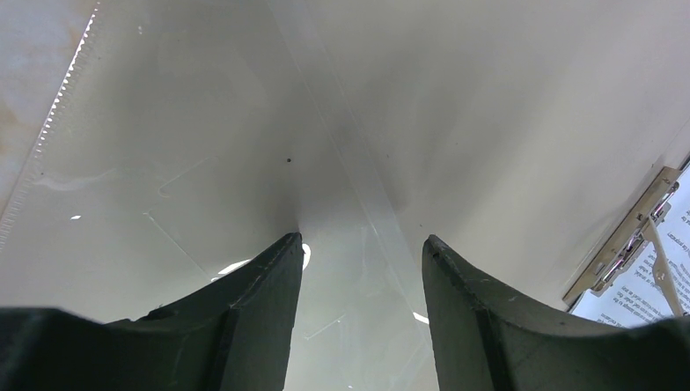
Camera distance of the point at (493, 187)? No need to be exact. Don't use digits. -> One hundred seventy-four millimetres
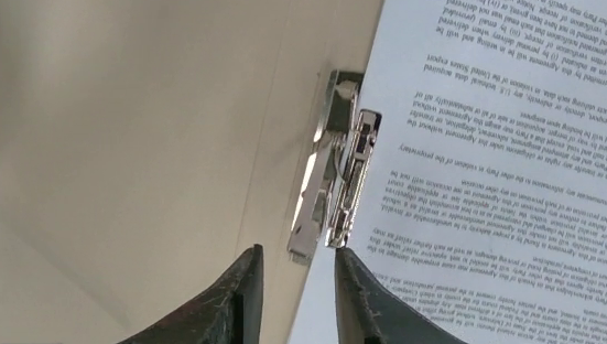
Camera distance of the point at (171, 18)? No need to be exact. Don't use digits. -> Two hundred seventeen millimetres
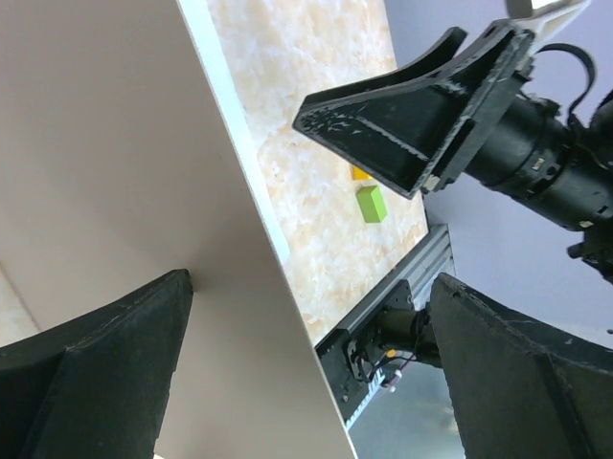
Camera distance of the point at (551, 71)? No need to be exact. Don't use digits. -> Six hundred fifty-one millimetres
